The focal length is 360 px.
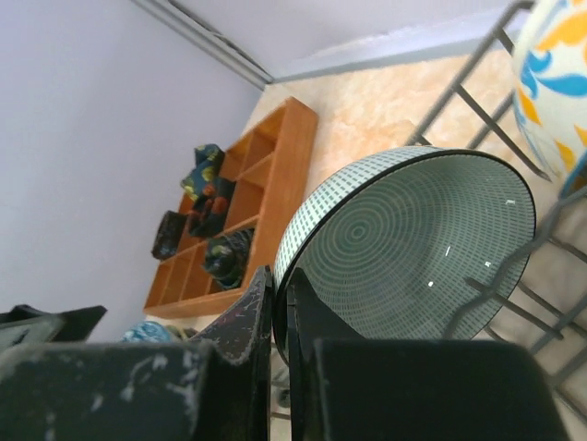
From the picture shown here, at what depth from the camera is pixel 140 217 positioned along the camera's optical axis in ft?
2.457

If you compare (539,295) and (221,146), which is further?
(221,146)

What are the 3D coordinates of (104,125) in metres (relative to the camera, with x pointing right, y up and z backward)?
(-0.357, 0.180, -0.681)

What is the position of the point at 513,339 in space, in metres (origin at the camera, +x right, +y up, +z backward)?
(0.118, -0.064, -0.191)

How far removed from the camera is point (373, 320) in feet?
0.592

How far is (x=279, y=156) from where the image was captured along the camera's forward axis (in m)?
0.422

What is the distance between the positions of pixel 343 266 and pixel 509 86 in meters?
0.198

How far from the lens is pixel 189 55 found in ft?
2.330

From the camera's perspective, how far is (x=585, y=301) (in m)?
0.170

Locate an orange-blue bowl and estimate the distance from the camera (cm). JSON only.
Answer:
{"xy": [557, 81], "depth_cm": 12.1}

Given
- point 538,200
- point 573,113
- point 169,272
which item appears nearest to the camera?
point 573,113

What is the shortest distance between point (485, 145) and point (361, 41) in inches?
11.04

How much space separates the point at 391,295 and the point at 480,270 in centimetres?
4.4

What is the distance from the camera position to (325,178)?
1.348 ft

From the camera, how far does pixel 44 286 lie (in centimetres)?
70.7

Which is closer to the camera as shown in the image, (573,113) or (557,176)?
(573,113)

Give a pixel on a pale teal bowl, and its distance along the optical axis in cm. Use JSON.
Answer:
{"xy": [423, 249], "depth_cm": 18.3}

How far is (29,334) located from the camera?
371 millimetres

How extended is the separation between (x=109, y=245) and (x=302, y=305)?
0.744 metres
